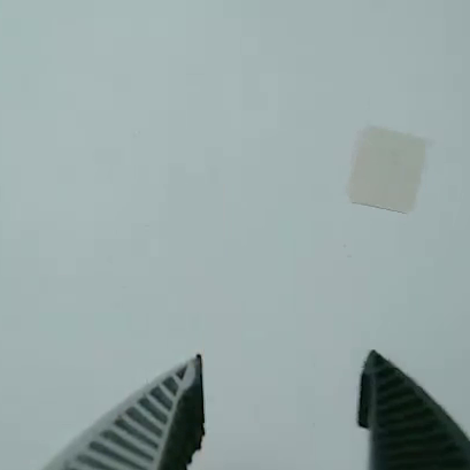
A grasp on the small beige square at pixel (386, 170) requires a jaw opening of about 0.060 m.
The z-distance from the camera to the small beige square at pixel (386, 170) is 0.407 m.
